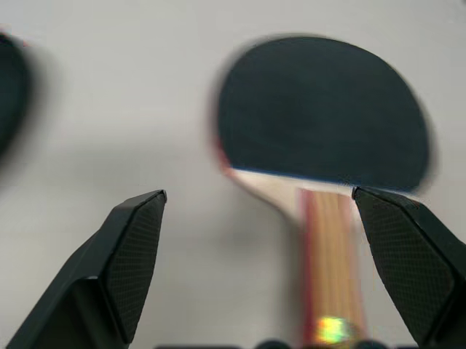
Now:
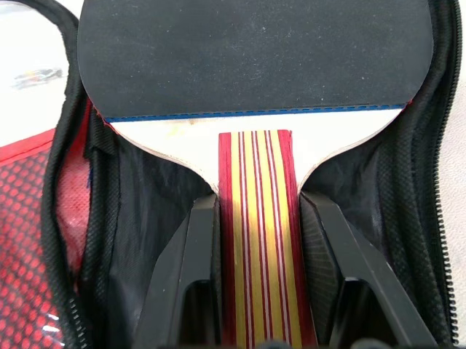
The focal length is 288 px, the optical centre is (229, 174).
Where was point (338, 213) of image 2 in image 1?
on the gripper
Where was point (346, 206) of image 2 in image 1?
on the gripper
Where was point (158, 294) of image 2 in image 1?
on the gripper
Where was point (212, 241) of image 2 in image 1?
on the gripper
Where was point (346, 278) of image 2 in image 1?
on the gripper
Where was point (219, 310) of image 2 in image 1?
on the gripper
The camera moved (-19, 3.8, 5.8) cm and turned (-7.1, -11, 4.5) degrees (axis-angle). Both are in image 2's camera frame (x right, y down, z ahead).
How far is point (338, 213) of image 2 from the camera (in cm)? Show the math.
Match in image 1: it moves with the camera, so can't triangulate
Depth ≈ 7.3 cm
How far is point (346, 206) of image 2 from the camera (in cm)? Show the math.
Match in image 1: it moves with the camera, so can't triangulate
Depth ≈ 10.0 cm
